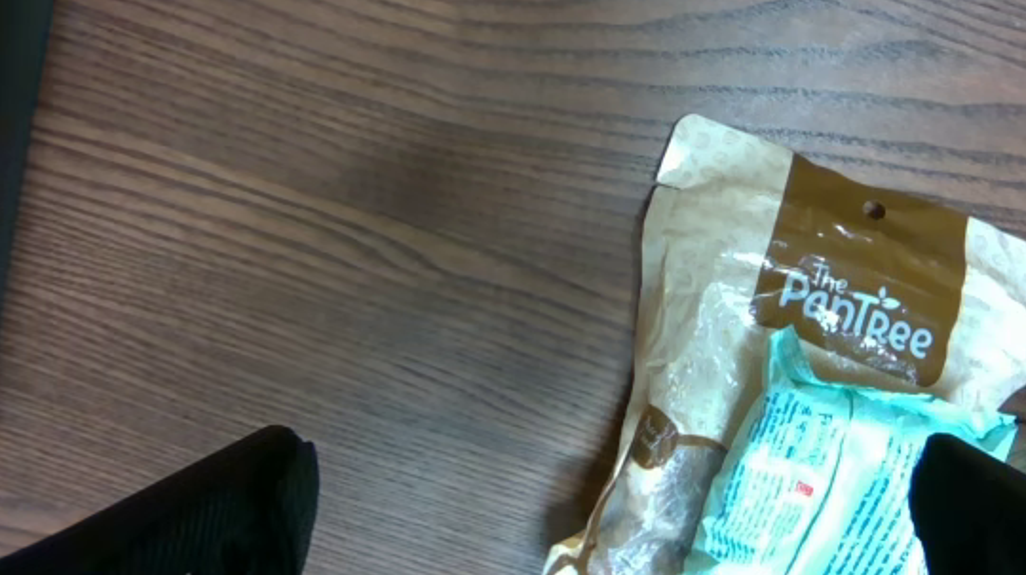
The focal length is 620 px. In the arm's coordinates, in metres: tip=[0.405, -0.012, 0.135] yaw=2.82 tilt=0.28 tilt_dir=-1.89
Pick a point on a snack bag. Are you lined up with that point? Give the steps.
Snack bag: at (914, 295)
Spot straight below the gripper: (600, 271)
Offset right in the picture ~ 0.108 m
Offset up in the picture ~ 0.000 m
Picture right, in the arm's axes = (cos(yaw), sin(yaw)) = (cos(2.82), sin(2.82)) = (-0.949, 0.316)
Picture up, in the arm's axes = (-sin(yaw), cos(yaw)) = (-0.316, -0.949)
Move = offset right * picture right + offset up * picture up = 0.108 * (-0.949, 0.316) + 0.000 * (-0.316, -0.949) = (-0.102, 0.034) m
Target = tip + move = (0.405, -0.012) + (-0.102, 0.034) = (0.303, 0.022) m
Length of the move = sqrt((-0.102)**2 + 0.034**2) = 0.108 m
Lined up (within 0.02 m)? 0.108 >= 0.02, so no
